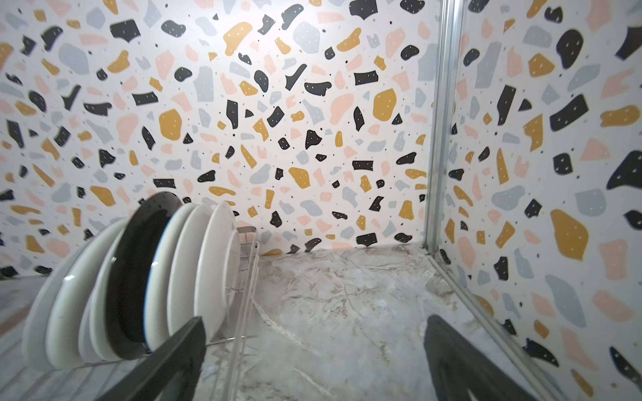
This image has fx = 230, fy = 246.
[INFO] lens-to-spot at (565, 188) distance (inches): 11.8
[INFO] distance from camera to the spot at (498, 107) (inches): 15.5
[INFO] depth offset the spot at (360, 225) relative to the spot at (275, 365) (inches): 11.3
